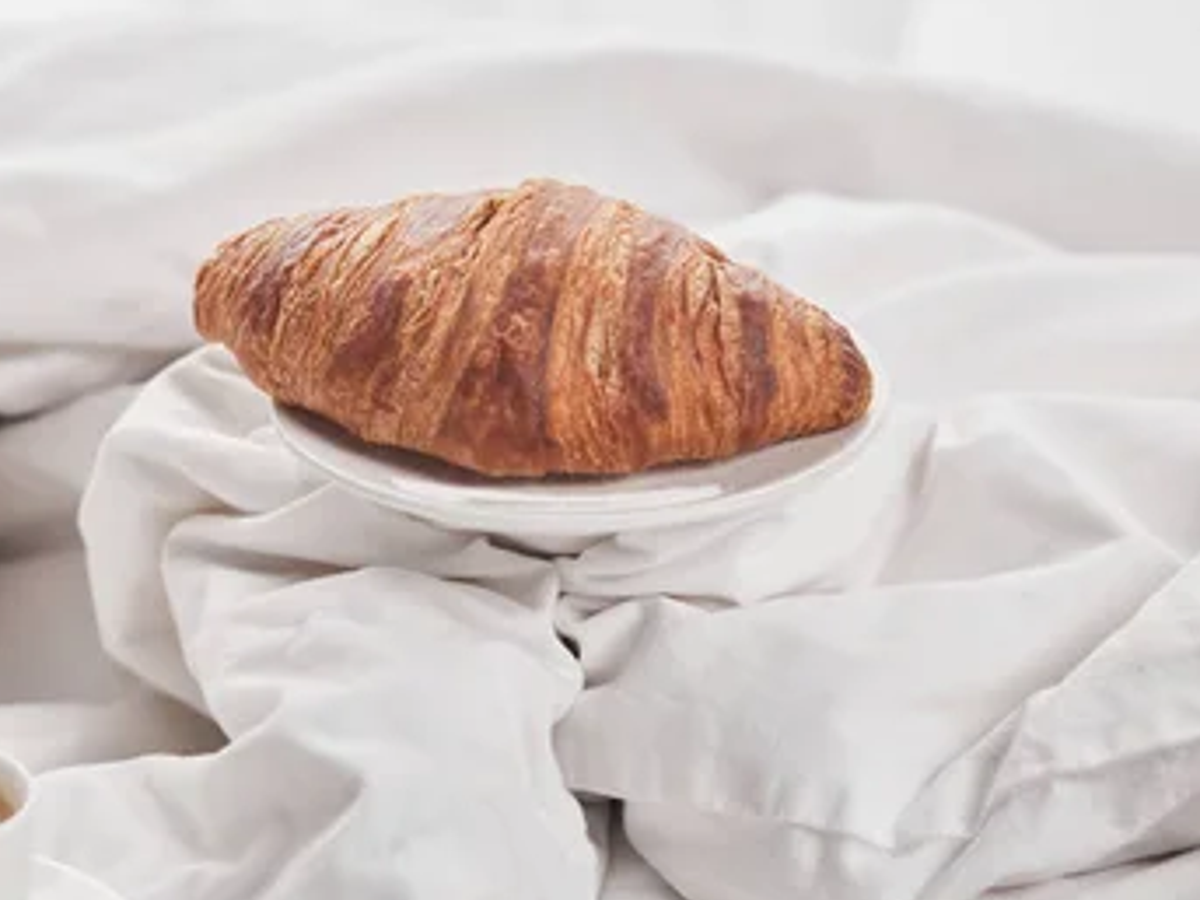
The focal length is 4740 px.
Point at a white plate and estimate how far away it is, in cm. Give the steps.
Pixel: (575, 499)
Edges: (316, 471), (848, 464)
Apparent size = √((848 - 316)² + (471 - 464)²) = 532 px
True size ≈ 12.5 cm
Distance from the camera = focal length × true size / apparent size = 4740 × 12.5 / 532 = 111.4 cm
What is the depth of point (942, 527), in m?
1.20
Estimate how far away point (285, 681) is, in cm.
111.4
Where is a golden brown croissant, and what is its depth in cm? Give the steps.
Pixel: (530, 334)
Edges: (194, 292), (865, 376)
Apparent size = √((865 - 194)² + (376 - 292)²) = 676 px
True size ≈ 16.0 cm
Distance from the camera = focal length × true size / apparent size = 4740 × 16.0 / 676 = 112.2 cm
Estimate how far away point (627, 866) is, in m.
1.14
